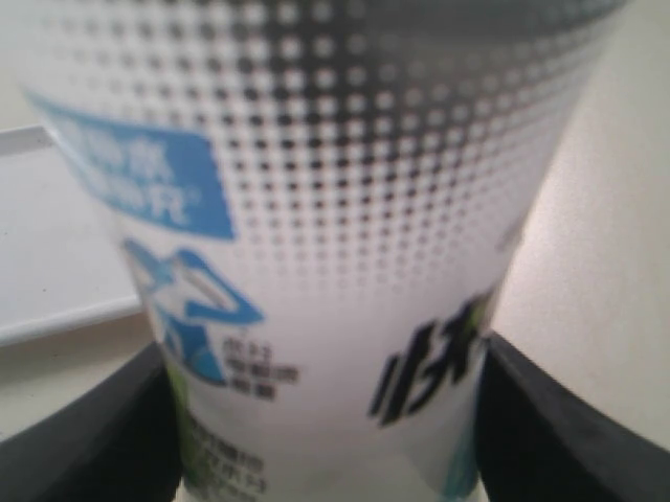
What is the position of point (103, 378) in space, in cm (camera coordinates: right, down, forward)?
(-7.6, 5.0, 17.2)

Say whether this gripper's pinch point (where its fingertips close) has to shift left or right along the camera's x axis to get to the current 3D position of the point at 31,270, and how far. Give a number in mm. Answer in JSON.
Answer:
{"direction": "left", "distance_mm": 127}

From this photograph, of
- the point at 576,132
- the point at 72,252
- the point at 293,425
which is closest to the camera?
the point at 293,425

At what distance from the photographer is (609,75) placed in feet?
1.138

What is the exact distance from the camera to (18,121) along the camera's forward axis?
0.343 metres

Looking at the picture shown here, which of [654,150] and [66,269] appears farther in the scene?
[654,150]

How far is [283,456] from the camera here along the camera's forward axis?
6.6 centimetres

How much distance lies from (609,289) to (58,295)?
0.694 ft

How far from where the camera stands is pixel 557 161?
26.6cm

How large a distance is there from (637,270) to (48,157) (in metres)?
0.296

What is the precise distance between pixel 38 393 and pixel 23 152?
0.181m

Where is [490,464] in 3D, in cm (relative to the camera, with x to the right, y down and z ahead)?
(2.6, 3.9, 8.6)

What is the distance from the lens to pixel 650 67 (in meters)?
0.355

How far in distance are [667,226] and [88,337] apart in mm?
237

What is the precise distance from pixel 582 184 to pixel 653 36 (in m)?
0.237

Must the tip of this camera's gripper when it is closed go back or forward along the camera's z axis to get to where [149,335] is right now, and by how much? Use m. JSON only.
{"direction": "forward", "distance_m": 0.066}

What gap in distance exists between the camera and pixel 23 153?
11.67 inches

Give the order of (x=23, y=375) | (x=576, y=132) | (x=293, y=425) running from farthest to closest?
(x=576, y=132) > (x=23, y=375) > (x=293, y=425)

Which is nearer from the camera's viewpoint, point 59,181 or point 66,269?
point 66,269

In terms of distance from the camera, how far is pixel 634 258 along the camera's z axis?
0.208 m

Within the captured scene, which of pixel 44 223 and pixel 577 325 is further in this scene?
pixel 44 223

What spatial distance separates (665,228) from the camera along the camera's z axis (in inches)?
8.72

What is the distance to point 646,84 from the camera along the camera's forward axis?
1.097 feet

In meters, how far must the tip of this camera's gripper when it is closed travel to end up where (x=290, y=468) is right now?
0.055

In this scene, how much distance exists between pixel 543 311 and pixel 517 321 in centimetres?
1.2

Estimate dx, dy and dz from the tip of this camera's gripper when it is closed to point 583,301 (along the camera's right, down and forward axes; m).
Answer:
(0.090, -0.005, 0.071)

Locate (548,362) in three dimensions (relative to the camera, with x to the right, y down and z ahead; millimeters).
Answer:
(71, 44, 170)
